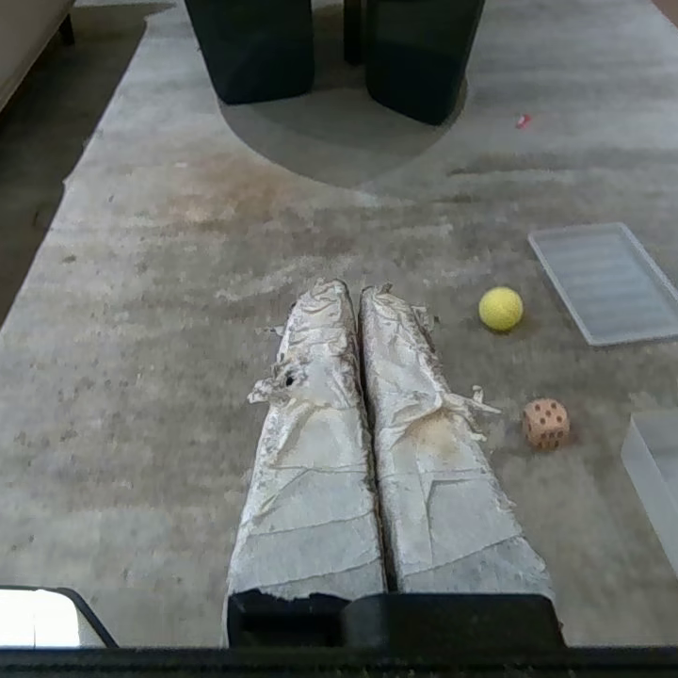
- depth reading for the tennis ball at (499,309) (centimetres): 92.9
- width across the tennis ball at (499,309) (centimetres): 6.9
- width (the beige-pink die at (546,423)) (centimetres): 6.1
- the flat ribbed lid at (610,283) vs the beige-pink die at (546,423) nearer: beige-pink die
